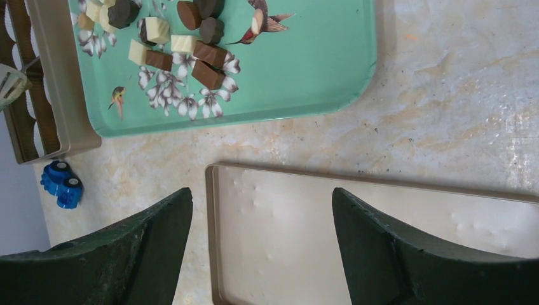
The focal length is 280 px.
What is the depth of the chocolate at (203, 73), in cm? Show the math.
Physical span ≈ 3.9 cm
Opposite edges: (193, 68), (222, 84)
Span in the image = √((222 - 193)² + (84 - 68)²) = 33 px
Depth = focal length × physical span / span in the image = 280 × 3.9 / 33 = 33.1 cm
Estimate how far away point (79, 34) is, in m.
0.43
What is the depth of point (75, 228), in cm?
57.4
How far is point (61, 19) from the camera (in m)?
0.43
